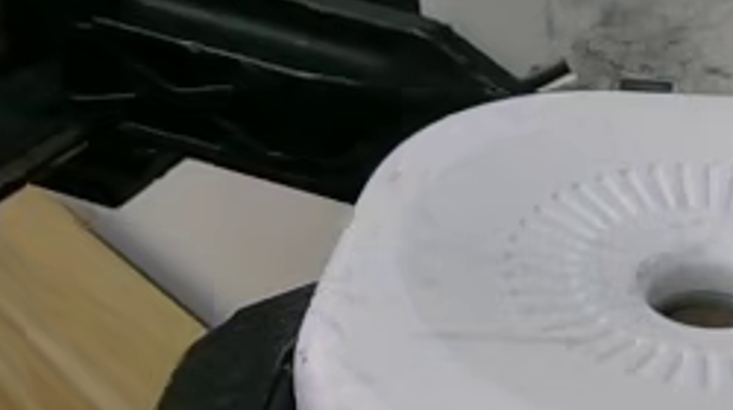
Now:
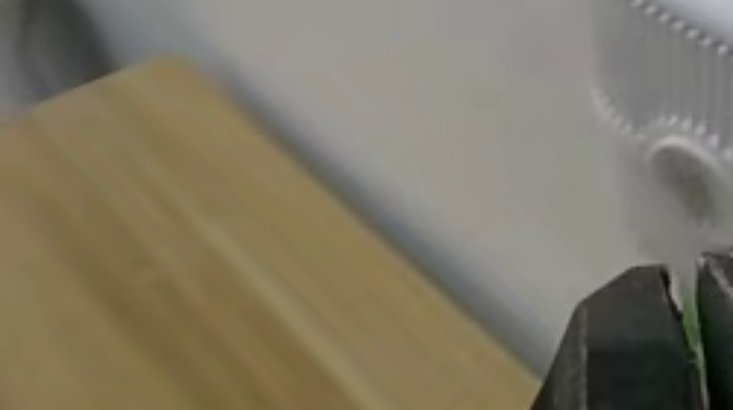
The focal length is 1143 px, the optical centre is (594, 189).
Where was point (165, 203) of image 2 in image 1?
[1, 318]
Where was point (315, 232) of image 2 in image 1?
[155, 339]
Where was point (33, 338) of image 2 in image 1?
out of view
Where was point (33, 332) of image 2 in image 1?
out of view
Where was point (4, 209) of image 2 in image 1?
out of view
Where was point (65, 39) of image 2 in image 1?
out of view
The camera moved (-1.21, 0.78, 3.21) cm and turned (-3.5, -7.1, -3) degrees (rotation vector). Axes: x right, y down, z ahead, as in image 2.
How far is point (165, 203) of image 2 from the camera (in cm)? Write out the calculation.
In image 1: (1, 318)
Lens distortion: too large to triangulate
Depth ≈ 51.4 cm
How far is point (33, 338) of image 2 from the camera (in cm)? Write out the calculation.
In image 1: out of view, so can't triangulate
Depth ≈ 45.3 cm
